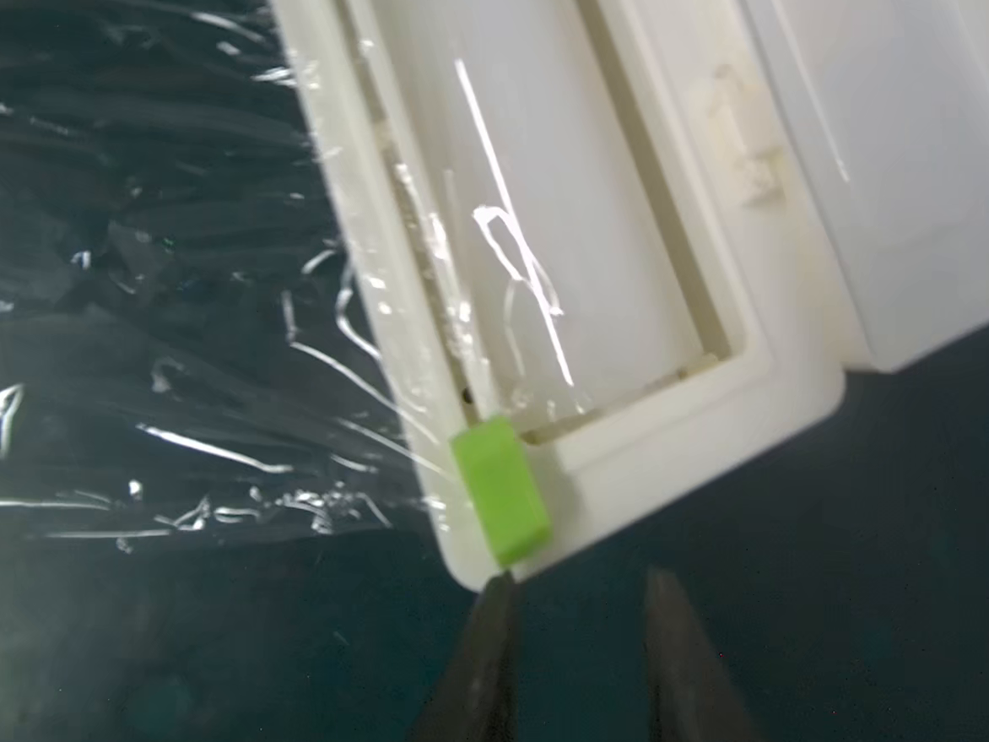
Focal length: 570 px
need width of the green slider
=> 11 millimeters.
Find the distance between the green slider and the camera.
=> 103 millimeters.
